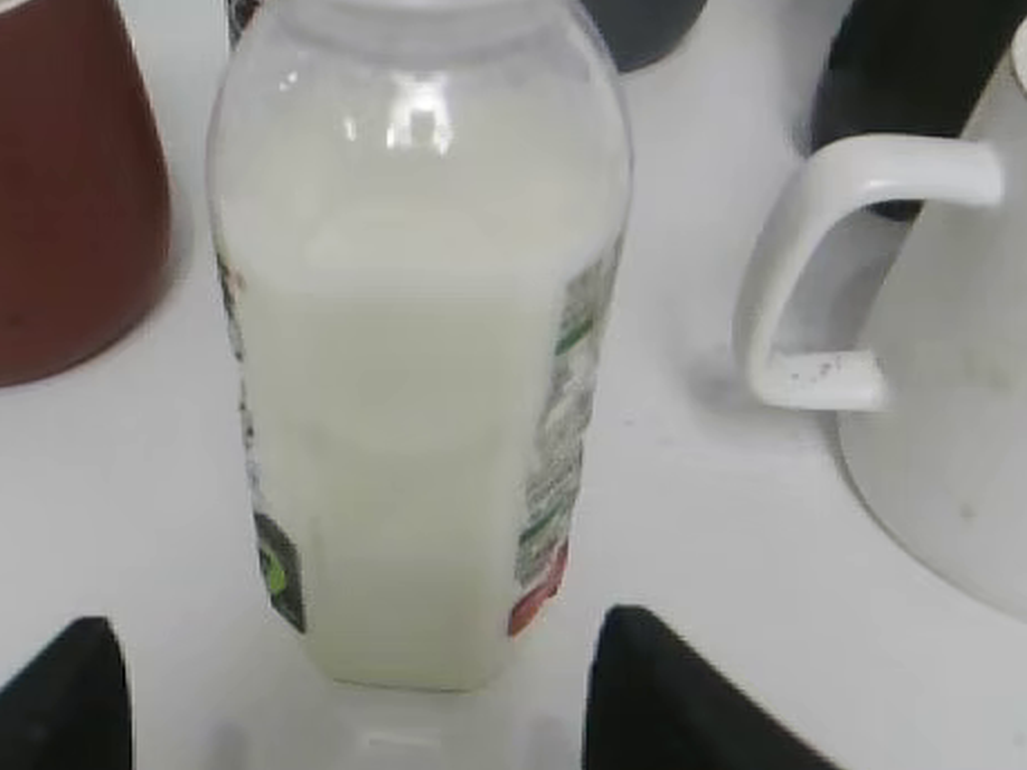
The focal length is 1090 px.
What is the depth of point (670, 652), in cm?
10.8
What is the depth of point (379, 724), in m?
0.19
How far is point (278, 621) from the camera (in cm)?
20.4
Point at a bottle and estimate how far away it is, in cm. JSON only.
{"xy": [421, 164], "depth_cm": 12.0}
